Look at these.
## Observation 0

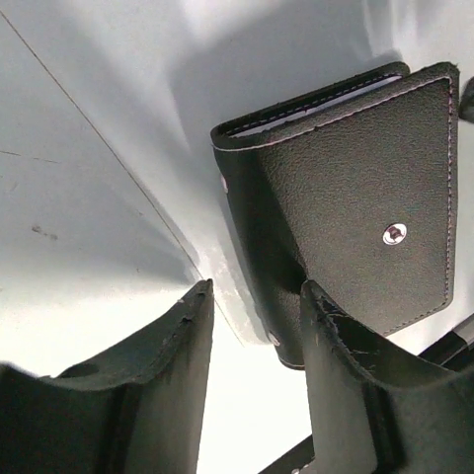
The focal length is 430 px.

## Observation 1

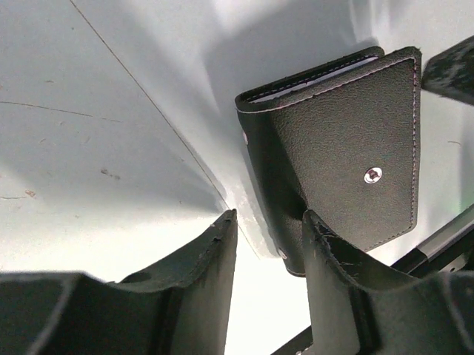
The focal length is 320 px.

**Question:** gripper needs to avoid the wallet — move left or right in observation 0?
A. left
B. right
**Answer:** A

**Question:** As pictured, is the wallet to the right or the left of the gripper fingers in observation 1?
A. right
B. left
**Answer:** A

